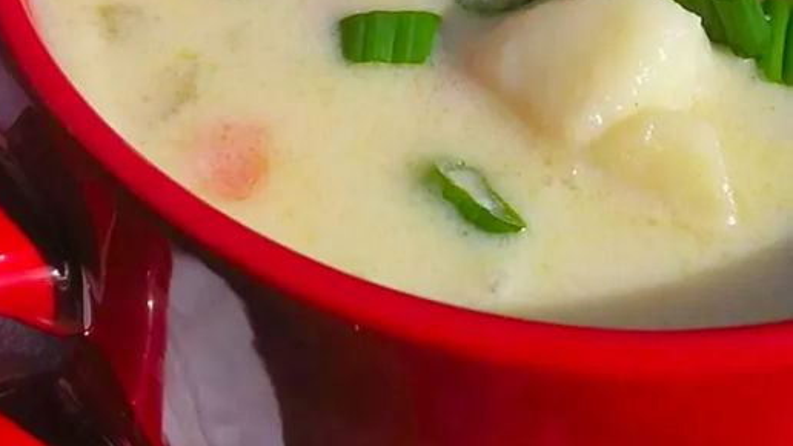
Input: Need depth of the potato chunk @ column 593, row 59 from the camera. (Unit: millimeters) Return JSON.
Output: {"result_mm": 260}
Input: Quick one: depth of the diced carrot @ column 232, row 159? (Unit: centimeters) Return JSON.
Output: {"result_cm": 25.5}
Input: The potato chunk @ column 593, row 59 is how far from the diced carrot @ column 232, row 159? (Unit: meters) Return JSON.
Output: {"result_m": 0.042}
